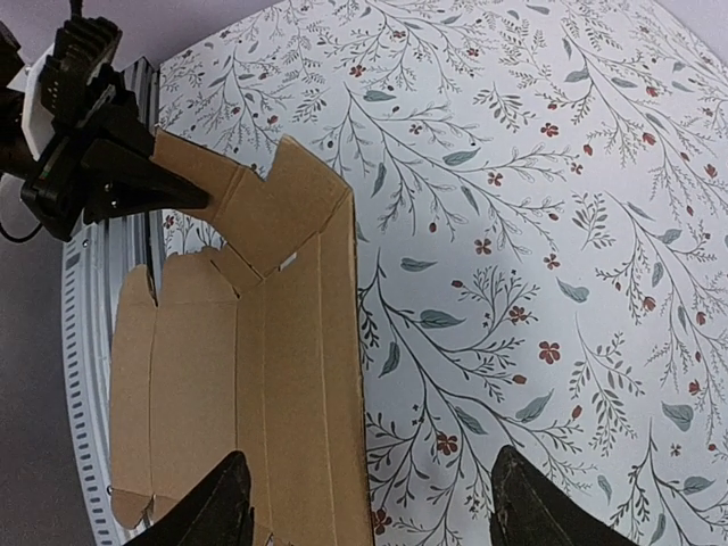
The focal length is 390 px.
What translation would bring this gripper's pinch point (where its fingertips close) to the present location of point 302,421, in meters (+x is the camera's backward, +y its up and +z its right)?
(-0.077, -0.018, -0.031)

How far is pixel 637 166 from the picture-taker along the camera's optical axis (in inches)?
11.04

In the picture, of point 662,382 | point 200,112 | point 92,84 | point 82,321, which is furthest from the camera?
point 200,112

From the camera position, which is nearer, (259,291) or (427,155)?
(259,291)

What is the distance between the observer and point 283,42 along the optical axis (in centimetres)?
42.7

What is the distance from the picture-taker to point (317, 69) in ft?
1.288

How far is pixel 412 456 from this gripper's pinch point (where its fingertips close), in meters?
0.172

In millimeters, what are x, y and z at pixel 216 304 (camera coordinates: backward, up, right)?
(-298, -27, -121)

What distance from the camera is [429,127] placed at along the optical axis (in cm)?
33.4

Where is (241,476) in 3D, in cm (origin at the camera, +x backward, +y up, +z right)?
(-8.5, -5.2, -3.1)

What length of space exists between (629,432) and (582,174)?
0.691 ft

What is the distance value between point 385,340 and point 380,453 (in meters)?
0.081

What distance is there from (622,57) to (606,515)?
448 mm

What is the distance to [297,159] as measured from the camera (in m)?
0.180

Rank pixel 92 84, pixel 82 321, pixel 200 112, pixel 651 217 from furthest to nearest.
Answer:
1. pixel 200 112
2. pixel 82 321
3. pixel 651 217
4. pixel 92 84

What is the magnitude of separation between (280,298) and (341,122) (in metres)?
0.211

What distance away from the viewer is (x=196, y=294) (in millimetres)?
298

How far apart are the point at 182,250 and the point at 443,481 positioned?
0.981 feet

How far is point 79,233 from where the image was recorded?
38.7 centimetres

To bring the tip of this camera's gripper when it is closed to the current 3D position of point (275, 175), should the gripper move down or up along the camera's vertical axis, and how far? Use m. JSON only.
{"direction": "up", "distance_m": 0.101}

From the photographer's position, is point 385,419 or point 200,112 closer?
point 385,419

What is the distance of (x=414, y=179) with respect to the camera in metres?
0.318

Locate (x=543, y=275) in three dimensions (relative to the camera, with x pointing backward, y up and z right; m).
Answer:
(-0.269, -0.004, 0.132)

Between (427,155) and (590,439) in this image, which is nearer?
(590,439)

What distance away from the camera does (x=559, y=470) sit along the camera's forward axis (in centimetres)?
22.0

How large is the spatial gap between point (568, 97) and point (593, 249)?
16.3cm

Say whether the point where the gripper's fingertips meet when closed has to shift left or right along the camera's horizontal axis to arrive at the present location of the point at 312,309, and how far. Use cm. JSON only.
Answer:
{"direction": "left", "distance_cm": 2.6}
